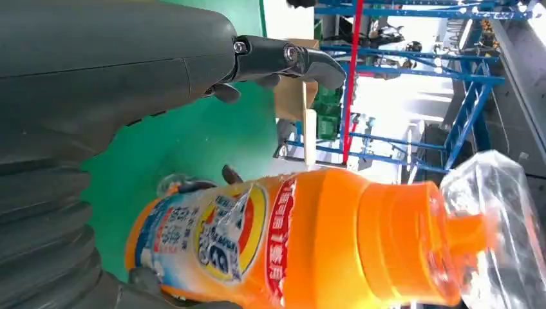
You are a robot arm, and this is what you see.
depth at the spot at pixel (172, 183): 496 mm
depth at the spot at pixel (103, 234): 394 mm
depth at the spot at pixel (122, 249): 429 mm
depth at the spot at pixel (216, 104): 614 mm
